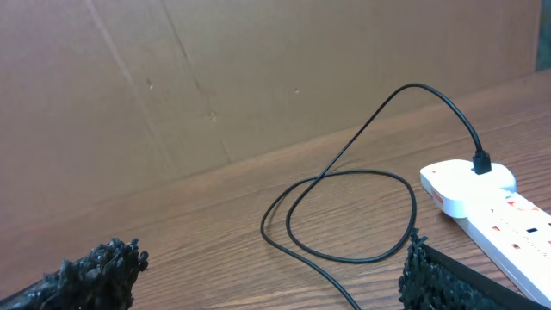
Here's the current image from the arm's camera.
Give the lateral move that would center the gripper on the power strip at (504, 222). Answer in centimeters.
21.4 cm to the right, approximately.
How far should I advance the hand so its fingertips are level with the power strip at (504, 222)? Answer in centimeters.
Approximately 13.8 cm.
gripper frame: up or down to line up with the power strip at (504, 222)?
Move the gripper down.
